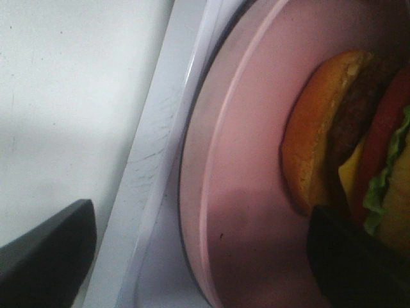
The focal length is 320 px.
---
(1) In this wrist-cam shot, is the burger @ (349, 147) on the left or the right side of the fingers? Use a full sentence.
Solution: To reach the burger @ (349, 147), the hand has to go right.
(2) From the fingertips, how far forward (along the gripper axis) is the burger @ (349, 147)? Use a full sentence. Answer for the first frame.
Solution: For the fingertips to be even with the burger @ (349, 147), the arm must advance 2.3 inches.
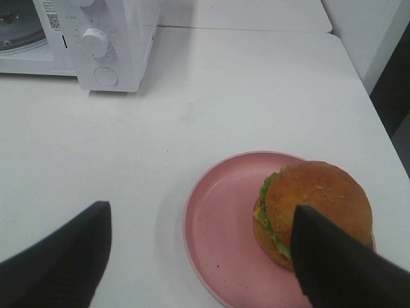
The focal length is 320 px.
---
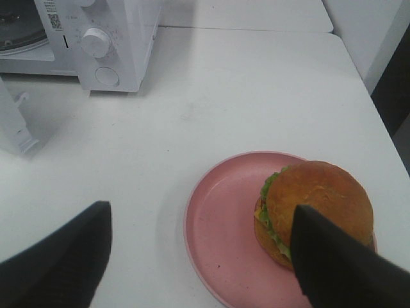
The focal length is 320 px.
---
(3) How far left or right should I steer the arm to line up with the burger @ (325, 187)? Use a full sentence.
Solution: The side offset from the fingertips to the burger @ (325, 187) works out to 4.6 inches to the right.
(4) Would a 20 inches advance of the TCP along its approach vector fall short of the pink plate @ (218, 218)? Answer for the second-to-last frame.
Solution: no
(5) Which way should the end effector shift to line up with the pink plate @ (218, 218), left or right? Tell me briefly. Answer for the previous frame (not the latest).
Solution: The pink plate @ (218, 218) is positioned to the gripper's right.
